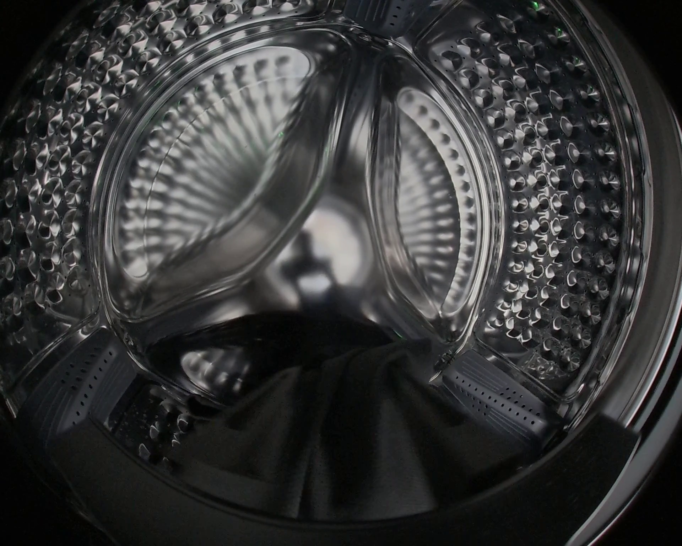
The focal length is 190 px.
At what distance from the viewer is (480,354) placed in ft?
0.658

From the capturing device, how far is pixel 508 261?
0.625 ft

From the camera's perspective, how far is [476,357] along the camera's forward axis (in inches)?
7.88

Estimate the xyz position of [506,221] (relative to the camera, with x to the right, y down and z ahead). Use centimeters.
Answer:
(21.4, -6.6, 18.4)

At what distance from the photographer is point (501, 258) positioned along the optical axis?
200 mm

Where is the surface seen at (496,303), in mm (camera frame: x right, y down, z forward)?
(214, 42, 204)

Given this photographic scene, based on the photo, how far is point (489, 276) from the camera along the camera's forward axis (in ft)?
0.712

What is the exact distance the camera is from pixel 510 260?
0.187 m

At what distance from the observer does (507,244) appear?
0.620 ft

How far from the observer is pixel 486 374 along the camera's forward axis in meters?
0.168

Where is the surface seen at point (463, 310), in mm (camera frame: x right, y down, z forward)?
(172, 52, 227)

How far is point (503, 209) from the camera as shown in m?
0.182
